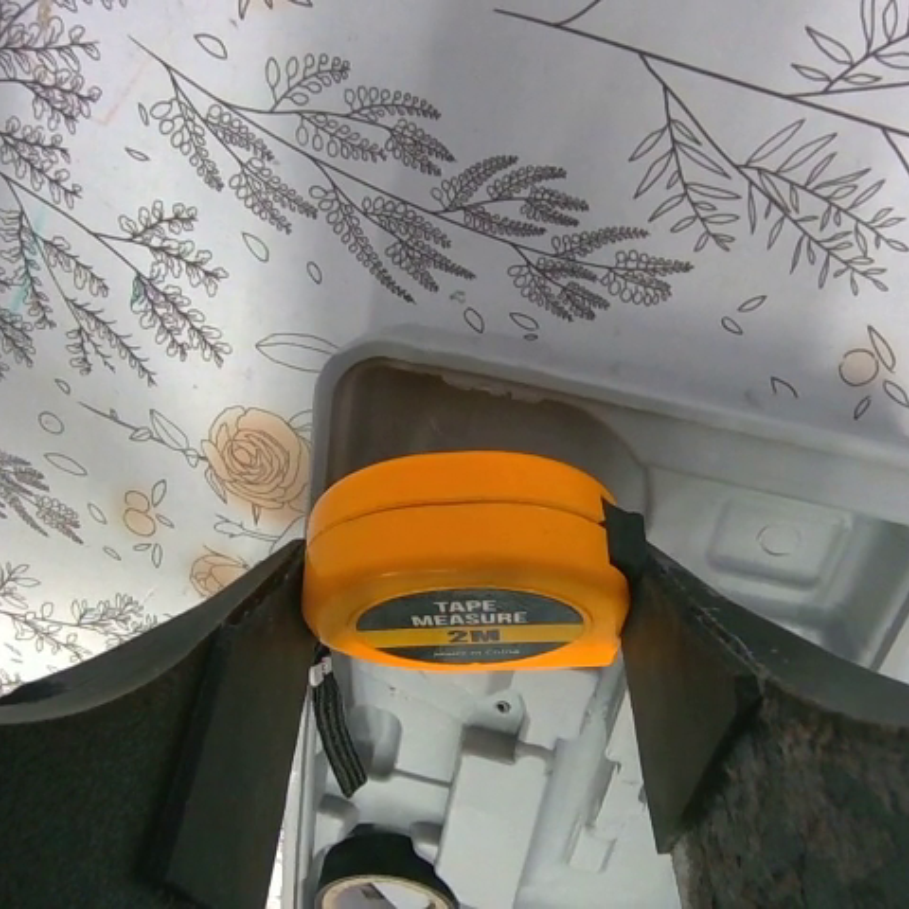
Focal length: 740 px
[request] In a top-to-bottom list of what's in the photo, would the round orange tape measure be placed ahead of the black tape roll?
A) no
B) yes
[reply] B
[request] Is the claim 'the black tape roll is nearer the camera than the round orange tape measure' true?
A) no
B) yes
[reply] A
[request] Judging sizes from this photo as if everything were the same distance away, would you overestimate or underestimate the size of the round orange tape measure relative to the black tape roll?
A) underestimate
B) overestimate
[reply] B
